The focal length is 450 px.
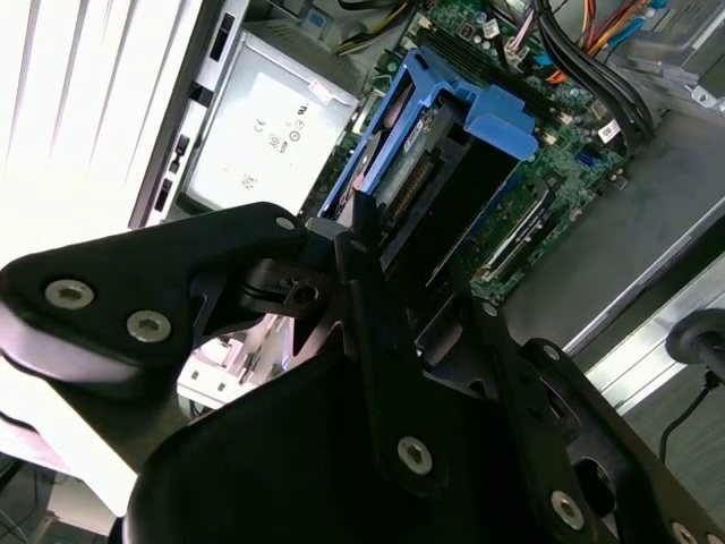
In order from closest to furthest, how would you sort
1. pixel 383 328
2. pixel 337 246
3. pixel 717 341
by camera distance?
pixel 383 328
pixel 337 246
pixel 717 341

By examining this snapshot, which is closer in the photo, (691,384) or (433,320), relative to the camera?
(433,320)

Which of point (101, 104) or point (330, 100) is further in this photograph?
point (101, 104)

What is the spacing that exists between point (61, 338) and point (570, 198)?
46.7 cm

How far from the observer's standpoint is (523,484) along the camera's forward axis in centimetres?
7.1

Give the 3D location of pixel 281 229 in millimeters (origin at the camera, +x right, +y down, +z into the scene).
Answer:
(-19, -9, 106)

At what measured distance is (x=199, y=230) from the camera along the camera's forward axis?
9.3cm

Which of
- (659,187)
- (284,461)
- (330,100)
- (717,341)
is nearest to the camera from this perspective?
(284,461)

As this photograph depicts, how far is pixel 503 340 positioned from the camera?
4.35 inches

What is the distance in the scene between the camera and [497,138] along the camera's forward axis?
118mm

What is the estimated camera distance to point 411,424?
70mm

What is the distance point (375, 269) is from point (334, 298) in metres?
0.01

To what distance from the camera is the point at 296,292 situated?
0.11 metres

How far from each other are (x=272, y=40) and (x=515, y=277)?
349 mm

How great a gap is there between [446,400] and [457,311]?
0.143 ft

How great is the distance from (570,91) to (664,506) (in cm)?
39.3

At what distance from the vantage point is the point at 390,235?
0.14 metres

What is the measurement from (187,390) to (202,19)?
525 millimetres

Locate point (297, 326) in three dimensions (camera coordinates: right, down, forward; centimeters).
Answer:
(-1.6, 1.5, 11.3)

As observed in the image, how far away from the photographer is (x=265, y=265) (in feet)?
0.33

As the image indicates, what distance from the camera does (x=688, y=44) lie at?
269 mm

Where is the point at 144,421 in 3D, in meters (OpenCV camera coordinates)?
(-0.032, 0.023, 0.067)

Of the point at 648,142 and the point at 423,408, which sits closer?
the point at 423,408
